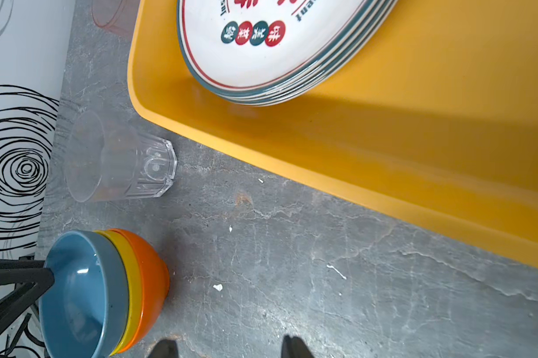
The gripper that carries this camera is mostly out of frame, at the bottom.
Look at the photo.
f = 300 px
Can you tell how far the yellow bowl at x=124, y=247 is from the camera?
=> Roughly 275 millimetres.
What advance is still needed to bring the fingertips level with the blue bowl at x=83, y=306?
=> About 158 millimetres, forward only.
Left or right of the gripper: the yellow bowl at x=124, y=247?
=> Left, no doubt.
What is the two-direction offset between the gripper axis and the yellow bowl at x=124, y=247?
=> The gripper should go 93 millimetres to the left and 87 millimetres down.
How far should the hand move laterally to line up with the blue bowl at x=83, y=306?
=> 145 millimetres to the left, roughly.
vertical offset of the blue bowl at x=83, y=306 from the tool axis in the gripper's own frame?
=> For the arm to point straight at the blue bowl at x=83, y=306, its up/down shift in the end effector's frame is 157 millimetres down.
